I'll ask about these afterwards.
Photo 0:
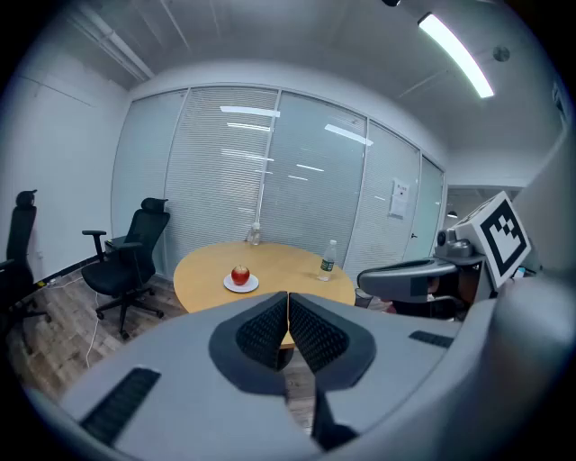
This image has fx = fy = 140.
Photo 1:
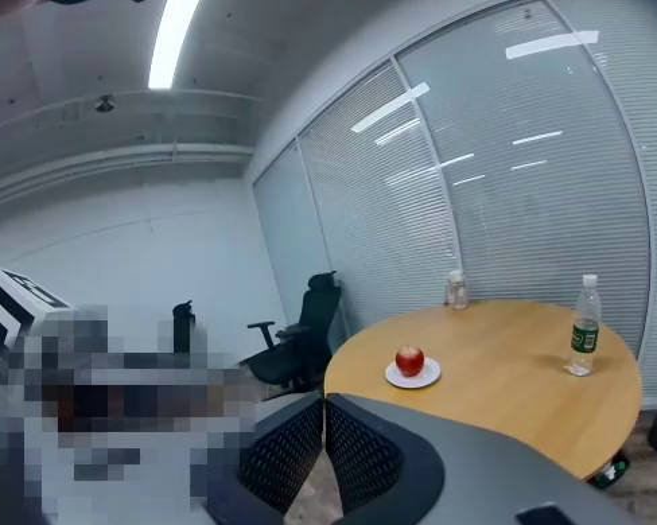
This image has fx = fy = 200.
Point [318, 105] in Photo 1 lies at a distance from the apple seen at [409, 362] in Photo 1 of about 77 in.
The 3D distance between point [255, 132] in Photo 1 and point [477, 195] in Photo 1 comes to 97 in.
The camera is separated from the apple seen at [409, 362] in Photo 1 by 18 in.
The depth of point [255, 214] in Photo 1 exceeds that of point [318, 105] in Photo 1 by 39 in.
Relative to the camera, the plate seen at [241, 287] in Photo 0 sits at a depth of 20 in.
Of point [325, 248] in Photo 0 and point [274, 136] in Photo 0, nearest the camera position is point [274, 136] in Photo 0.
